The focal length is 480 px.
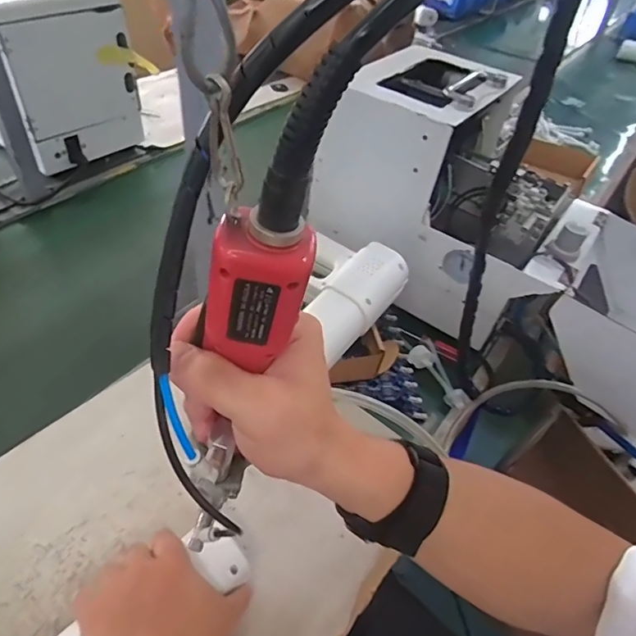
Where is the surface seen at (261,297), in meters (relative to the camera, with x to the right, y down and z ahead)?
(-0.023, -0.008, 0.188)

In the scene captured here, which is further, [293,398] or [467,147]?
[467,147]

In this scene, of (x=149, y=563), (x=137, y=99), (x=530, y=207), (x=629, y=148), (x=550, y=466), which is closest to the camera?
(x=149, y=563)

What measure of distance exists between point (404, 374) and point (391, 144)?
28.1cm

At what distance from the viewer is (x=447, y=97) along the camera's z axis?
0.55m

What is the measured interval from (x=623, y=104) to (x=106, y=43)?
5.101 ft

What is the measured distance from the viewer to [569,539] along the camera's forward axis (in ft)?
1.02

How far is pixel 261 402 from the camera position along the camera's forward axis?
0.21m

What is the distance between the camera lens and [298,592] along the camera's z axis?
42.8cm

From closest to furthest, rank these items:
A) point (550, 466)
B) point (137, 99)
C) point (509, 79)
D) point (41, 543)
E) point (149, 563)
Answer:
1. point (149, 563)
2. point (41, 543)
3. point (509, 79)
4. point (550, 466)
5. point (137, 99)

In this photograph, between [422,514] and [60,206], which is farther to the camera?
[60,206]

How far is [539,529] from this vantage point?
0.31 meters

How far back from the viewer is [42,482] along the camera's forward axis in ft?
1.51

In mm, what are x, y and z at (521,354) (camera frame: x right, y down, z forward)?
(280, 50, 674)

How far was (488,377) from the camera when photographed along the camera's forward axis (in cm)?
64.1

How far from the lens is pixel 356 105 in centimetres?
55.6

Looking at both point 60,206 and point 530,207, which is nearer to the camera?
point 530,207

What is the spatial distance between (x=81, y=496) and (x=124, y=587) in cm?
15.8

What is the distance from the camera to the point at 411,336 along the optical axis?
66.7 cm

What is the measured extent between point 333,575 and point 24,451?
333 mm

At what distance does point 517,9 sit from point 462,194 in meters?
2.15

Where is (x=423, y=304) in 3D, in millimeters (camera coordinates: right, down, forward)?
(144, -19, 663)

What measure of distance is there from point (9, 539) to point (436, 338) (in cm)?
53.3
